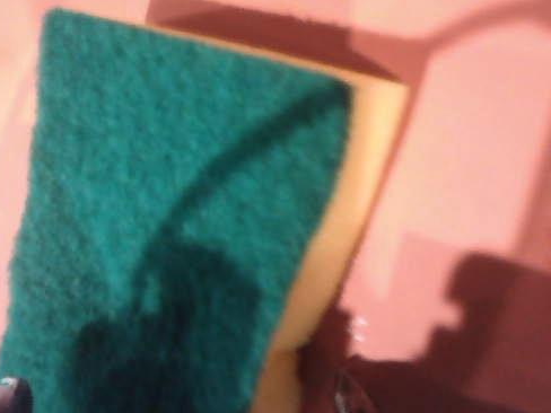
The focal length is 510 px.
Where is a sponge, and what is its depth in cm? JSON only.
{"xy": [182, 236], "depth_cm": 9.3}
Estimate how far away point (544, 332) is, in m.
0.087
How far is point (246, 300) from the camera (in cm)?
8.7
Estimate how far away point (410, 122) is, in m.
0.097
